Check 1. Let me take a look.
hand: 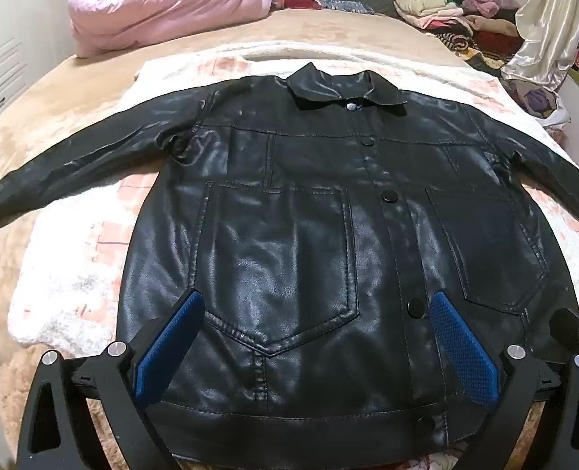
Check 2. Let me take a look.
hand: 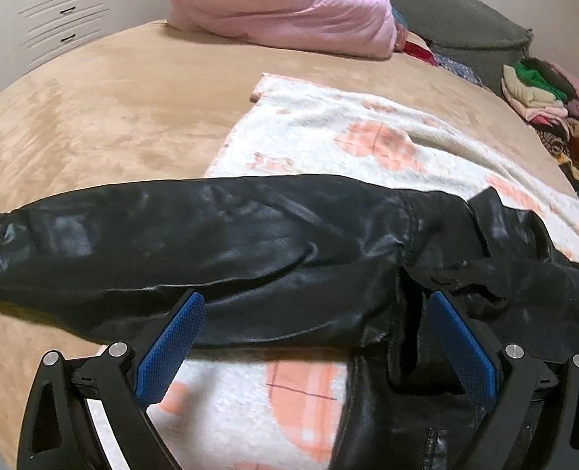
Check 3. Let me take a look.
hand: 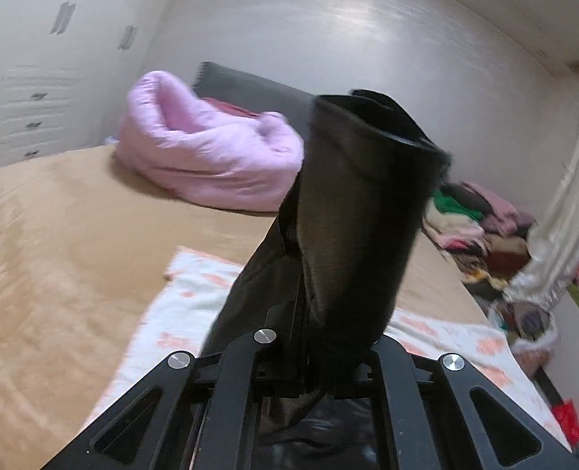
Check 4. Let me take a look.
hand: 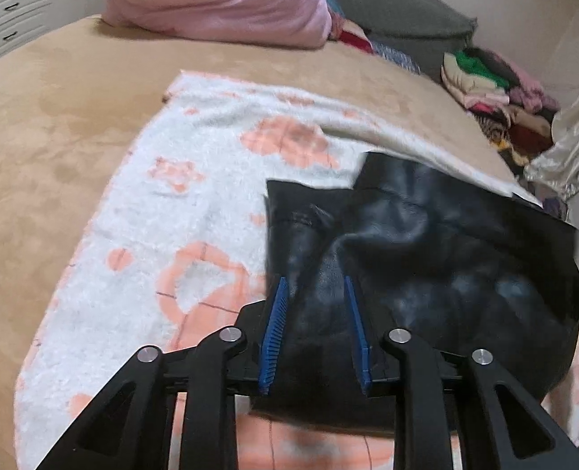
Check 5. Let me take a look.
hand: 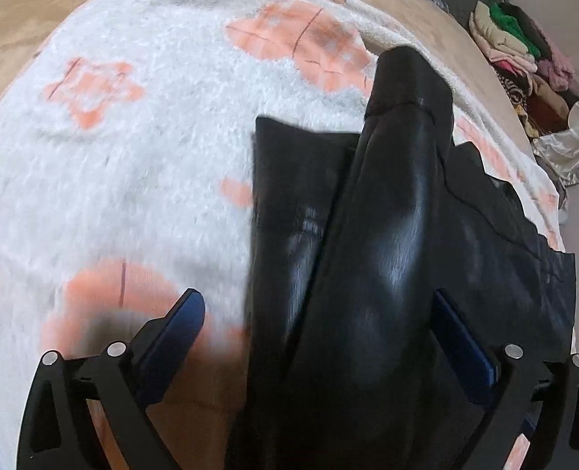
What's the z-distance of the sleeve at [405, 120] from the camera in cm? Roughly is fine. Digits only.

9

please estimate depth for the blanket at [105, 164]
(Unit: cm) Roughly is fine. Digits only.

10

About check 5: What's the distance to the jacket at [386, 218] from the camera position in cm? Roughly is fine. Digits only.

9

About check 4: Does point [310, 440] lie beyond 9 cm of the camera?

yes

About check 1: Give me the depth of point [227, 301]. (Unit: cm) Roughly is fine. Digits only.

19

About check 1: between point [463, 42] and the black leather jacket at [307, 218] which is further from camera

point [463, 42]

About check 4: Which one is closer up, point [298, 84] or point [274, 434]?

point [274, 434]

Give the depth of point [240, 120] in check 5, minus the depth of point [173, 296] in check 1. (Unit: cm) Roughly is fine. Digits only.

-5

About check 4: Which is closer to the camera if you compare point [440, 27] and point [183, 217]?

point [183, 217]

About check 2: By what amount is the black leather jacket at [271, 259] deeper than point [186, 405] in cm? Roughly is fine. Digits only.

6

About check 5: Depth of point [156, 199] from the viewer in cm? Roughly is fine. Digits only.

11

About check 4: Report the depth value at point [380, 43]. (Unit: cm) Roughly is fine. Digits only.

143

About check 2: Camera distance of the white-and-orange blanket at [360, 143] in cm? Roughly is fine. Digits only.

37

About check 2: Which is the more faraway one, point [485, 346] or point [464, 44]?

point [464, 44]

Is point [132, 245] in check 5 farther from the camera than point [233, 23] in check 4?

no

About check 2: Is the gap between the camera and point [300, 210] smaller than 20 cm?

no

